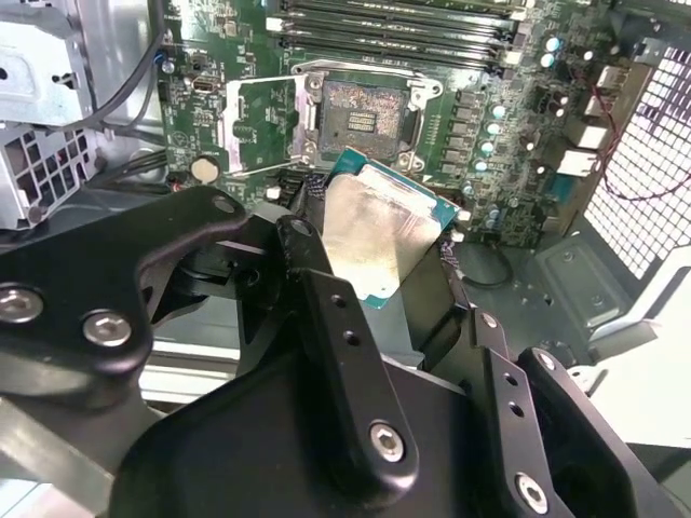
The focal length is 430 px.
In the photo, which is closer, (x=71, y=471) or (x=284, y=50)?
(x=71, y=471)

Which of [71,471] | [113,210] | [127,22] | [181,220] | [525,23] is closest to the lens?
[71,471]

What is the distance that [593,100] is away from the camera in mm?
275

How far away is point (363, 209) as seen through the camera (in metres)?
0.143

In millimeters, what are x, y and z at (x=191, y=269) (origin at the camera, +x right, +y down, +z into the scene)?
(-36, 3, 101)

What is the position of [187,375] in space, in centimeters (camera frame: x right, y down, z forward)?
(-8.8, 6.7, 24.1)

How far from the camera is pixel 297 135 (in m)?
0.303

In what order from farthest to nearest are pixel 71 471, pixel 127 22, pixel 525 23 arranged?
pixel 127 22, pixel 525 23, pixel 71 471

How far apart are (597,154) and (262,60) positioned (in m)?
0.232

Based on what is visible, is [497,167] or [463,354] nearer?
[463,354]

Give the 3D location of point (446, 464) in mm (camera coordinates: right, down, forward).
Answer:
(17, 35, 71)

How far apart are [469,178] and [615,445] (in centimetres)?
26.1

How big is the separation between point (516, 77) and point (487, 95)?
0.069 feet

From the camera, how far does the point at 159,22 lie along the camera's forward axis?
0.260m

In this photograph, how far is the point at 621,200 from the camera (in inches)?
10.40

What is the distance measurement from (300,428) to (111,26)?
322 millimetres

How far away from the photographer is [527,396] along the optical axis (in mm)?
89

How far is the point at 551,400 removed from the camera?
102mm

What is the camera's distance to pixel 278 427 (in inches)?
2.50

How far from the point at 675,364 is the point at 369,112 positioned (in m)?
0.238

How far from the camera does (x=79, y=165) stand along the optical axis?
318mm

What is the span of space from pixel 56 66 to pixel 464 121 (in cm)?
24.5

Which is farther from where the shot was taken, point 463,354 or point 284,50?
point 284,50
